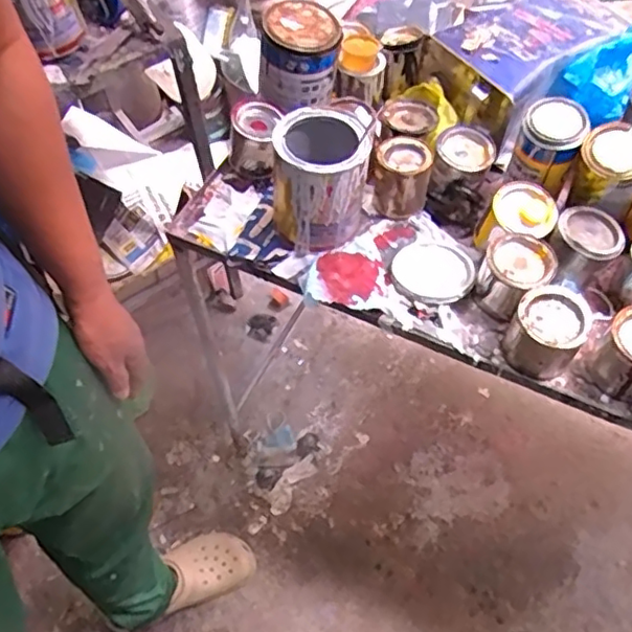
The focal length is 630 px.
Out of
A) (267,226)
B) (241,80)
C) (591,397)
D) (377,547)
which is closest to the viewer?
(591,397)

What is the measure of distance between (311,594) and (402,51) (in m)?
0.953

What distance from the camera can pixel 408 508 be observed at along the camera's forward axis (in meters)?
1.250

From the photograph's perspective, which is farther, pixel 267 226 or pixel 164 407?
pixel 164 407

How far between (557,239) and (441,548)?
0.749m

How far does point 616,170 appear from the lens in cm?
67.9

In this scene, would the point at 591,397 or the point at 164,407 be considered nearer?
the point at 591,397

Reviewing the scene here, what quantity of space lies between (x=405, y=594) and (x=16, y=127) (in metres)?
1.033

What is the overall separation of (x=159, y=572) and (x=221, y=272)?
69.4 centimetres

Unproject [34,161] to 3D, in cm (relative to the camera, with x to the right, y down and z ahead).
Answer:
(-23.3, -12.7, 52.0)

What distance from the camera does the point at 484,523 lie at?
1226 millimetres

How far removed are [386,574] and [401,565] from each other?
0.108ft

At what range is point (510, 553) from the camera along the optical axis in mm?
1200

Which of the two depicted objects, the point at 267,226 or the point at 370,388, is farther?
the point at 370,388

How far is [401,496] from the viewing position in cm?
126.6

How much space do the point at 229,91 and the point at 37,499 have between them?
4.321 feet

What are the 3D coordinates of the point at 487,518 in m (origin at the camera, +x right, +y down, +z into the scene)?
(0.334, 0.395, 1.231)

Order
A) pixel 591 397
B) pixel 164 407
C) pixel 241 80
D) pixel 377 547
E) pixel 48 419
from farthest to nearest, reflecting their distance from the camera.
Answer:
pixel 241 80, pixel 164 407, pixel 377 547, pixel 591 397, pixel 48 419

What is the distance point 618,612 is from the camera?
1129mm

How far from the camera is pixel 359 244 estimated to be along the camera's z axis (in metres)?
0.765

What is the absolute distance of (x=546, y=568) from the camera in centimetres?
118.3

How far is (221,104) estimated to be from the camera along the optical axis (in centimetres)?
171.6

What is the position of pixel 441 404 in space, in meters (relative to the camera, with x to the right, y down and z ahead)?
(0.272, 0.192, 1.371)
